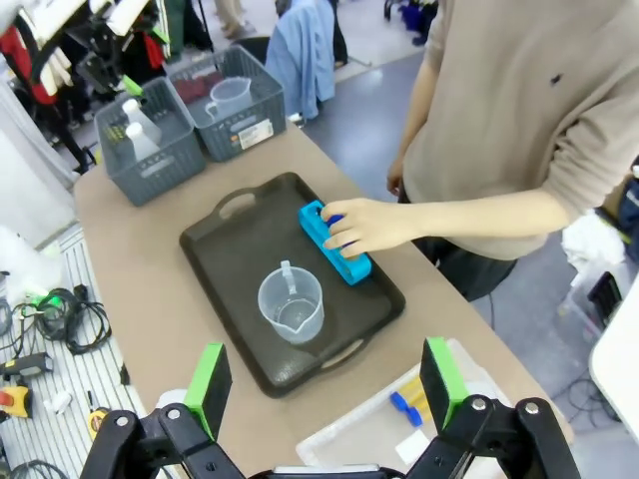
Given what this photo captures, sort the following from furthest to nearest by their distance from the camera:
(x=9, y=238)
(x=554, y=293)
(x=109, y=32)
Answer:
(x=554, y=293) > (x=9, y=238) > (x=109, y=32)

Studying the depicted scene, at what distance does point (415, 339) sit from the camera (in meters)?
0.597

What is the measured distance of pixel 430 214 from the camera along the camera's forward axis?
1.657 ft

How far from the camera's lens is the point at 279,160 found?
0.828m

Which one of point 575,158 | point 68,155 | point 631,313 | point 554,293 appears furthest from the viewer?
point 68,155

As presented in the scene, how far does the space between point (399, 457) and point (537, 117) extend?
55.2 cm

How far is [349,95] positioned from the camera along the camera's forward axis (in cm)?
234.9

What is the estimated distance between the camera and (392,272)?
0.664m

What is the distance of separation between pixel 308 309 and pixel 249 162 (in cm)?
40.0

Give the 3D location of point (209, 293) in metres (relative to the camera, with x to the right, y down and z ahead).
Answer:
(-0.203, 0.087, 0.641)

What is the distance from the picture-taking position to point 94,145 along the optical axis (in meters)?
2.148

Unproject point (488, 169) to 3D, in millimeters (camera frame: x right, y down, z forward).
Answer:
(281, -129, 552)

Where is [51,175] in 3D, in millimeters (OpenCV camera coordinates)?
(-1634, -434, 1752)

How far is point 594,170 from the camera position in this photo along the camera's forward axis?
38.4 cm

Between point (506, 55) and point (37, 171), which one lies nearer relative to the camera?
point (506, 55)

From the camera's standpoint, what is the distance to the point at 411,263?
0.670 metres

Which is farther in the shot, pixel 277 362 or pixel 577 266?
pixel 577 266

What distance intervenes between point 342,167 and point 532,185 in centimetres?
155.0

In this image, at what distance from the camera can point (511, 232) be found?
1.597 ft

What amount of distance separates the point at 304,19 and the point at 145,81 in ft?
2.963

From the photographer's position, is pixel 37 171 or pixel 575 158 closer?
pixel 575 158

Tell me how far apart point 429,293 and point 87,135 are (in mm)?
2780

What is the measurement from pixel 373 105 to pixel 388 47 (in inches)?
33.52
